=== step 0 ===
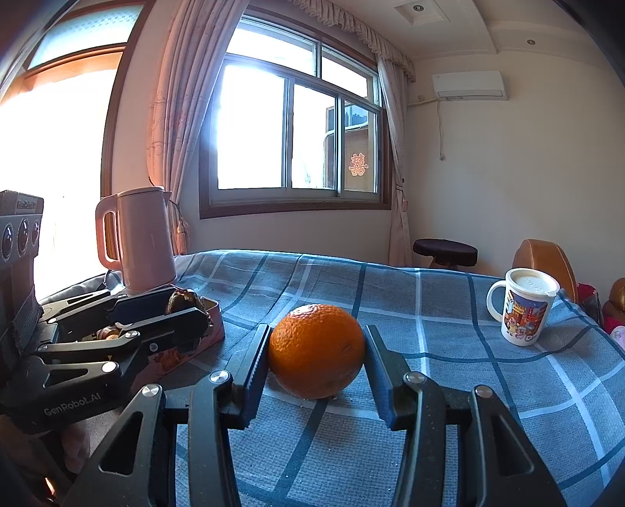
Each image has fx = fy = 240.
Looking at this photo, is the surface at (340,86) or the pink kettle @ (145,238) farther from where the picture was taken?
the surface at (340,86)
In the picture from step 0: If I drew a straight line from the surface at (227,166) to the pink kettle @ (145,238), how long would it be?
1.02 m
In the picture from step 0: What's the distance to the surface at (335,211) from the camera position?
1.82 m
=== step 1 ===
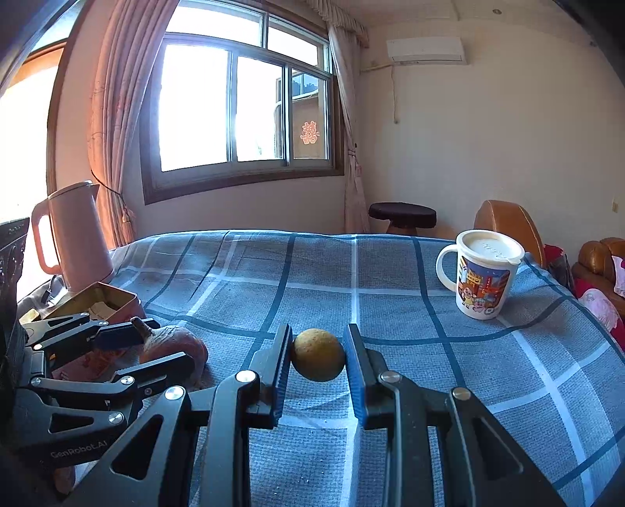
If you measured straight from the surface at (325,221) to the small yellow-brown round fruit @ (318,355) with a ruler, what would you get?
2.16 m
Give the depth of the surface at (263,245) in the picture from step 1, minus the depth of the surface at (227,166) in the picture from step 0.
-0.86 m
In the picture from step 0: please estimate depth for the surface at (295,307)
0.38 m
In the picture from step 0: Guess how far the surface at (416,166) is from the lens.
2.26 m
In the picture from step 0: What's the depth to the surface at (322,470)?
0.13 m
